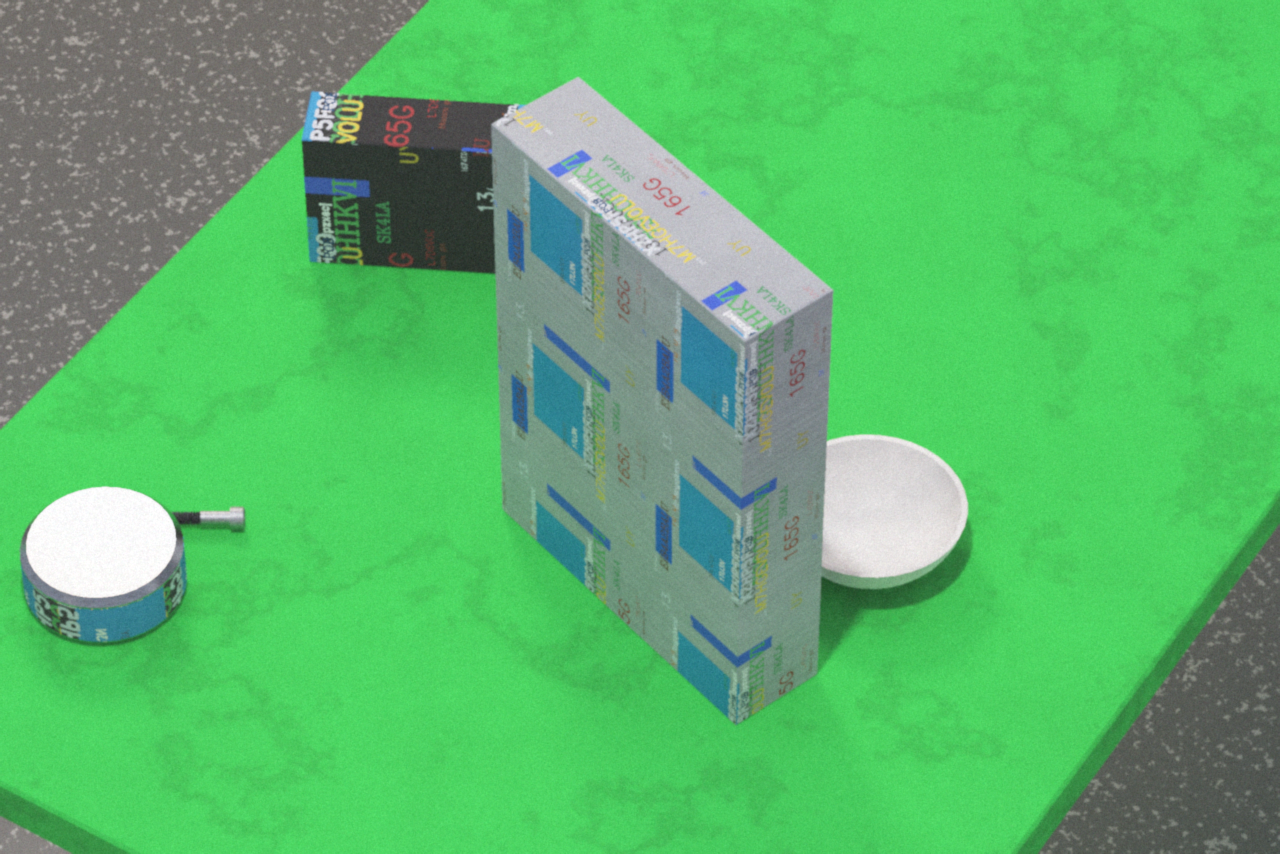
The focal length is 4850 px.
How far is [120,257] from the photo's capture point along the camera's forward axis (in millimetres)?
3792

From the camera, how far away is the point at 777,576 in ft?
7.93

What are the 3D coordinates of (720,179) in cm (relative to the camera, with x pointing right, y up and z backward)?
(4.6, 14.1, -275.6)

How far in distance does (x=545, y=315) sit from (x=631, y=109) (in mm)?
392

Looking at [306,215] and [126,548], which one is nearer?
[126,548]

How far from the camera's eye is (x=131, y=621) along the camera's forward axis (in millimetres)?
2502

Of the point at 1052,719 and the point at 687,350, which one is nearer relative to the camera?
the point at 687,350

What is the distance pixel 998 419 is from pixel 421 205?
339 millimetres

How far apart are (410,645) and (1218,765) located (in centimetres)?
107.2

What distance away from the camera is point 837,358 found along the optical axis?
8.720 feet

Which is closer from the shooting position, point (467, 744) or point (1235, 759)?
point (467, 744)

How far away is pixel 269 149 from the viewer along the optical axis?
387.8 cm

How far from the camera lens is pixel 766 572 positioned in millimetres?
2408

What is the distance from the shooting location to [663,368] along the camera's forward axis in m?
2.35

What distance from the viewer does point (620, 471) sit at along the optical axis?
2444 millimetres

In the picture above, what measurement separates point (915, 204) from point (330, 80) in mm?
1269

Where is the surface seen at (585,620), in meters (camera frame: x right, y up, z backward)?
(-0.028, -0.101, -2.526)
